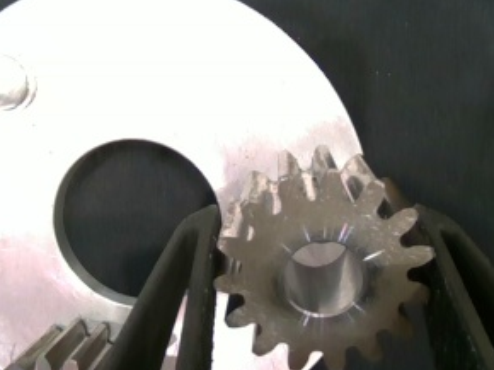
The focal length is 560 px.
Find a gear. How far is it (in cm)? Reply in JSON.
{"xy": [351, 268], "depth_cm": 10.5}
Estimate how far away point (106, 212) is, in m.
0.172
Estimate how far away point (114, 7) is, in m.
0.153
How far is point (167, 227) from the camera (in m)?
0.172
